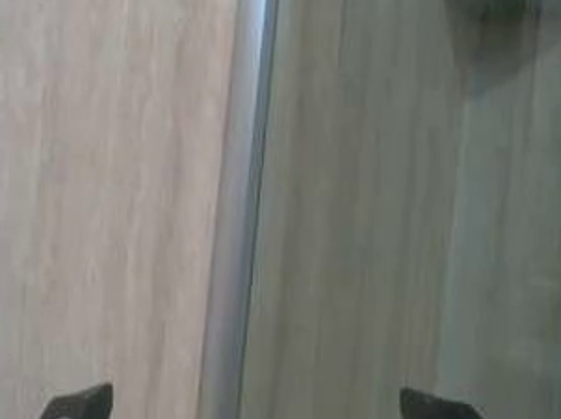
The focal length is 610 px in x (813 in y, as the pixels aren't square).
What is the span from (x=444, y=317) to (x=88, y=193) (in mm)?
374

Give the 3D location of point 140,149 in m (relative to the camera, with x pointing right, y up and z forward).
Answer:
(-0.153, 0.048, 0.639)

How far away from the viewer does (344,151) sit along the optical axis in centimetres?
69.9

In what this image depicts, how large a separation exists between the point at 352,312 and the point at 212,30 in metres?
0.30

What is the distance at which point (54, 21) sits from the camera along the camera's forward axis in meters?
0.54

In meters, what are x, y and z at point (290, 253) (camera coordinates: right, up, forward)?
(0.009, -0.040, 0.732)

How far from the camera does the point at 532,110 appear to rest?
602 millimetres

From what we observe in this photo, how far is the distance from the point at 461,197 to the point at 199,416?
0.36 meters

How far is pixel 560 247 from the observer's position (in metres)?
0.57

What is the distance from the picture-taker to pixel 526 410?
0.58m

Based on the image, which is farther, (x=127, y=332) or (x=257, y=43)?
(x=257, y=43)

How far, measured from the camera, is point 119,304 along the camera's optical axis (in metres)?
0.63

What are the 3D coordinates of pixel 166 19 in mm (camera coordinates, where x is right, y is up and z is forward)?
(-128, 157, 656)

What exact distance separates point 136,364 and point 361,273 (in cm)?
25.9

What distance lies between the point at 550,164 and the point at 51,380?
496mm

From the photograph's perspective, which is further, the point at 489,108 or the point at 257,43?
the point at 257,43

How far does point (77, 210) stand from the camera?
0.58 meters

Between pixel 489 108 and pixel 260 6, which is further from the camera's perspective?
pixel 260 6

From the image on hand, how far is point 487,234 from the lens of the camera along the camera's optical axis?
617 mm

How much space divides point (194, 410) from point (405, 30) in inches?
16.48

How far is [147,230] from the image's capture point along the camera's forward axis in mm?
657
